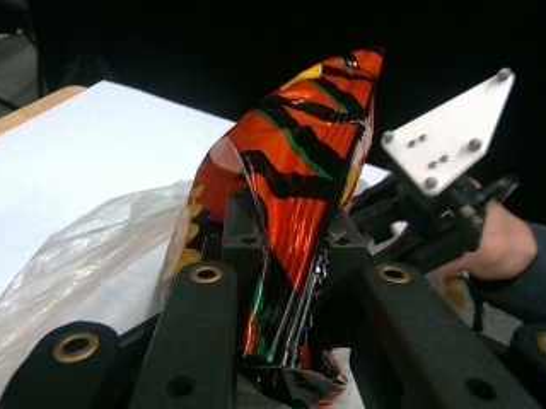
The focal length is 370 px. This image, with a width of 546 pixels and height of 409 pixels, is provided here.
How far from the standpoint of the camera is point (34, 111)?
488mm

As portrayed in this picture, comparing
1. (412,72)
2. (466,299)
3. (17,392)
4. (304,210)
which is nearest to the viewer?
(17,392)

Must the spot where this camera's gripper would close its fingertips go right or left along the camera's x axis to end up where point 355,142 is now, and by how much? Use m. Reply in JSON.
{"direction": "right", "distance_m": 0.020}

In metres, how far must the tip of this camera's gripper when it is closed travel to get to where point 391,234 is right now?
0.24

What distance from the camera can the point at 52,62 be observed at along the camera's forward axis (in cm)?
130.3

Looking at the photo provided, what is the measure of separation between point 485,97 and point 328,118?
176 millimetres

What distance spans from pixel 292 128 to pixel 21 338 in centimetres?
26.2

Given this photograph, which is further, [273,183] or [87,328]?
[273,183]

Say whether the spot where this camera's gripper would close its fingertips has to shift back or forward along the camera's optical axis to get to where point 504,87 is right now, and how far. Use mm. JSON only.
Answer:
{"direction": "forward", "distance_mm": 112}

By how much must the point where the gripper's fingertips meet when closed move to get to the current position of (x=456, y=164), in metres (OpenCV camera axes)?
(0.104, -0.031, 0.106)

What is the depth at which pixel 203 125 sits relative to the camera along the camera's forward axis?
1.668ft

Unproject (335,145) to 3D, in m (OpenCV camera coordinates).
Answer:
(0.015, -0.015, 0.095)

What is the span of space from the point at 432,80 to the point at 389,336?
119.7 centimetres

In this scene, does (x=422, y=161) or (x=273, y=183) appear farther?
(x=422, y=161)

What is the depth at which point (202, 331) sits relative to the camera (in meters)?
0.06

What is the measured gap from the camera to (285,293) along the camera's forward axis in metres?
0.08

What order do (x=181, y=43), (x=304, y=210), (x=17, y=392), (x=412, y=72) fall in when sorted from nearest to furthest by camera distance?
1. (x=17, y=392)
2. (x=304, y=210)
3. (x=412, y=72)
4. (x=181, y=43)

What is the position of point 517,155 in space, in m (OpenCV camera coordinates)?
(0.731, -0.146, 1.165)

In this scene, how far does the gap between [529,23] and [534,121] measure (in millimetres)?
274

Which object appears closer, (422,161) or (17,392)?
(17,392)

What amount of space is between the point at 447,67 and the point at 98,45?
1185mm

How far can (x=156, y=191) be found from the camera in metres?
0.38

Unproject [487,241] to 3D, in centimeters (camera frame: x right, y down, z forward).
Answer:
(15.5, 2.7, 28.1)

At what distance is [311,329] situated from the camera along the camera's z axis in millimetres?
80

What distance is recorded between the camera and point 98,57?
4.417 feet

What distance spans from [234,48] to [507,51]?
2.592 ft

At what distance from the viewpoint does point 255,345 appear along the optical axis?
0.243 feet
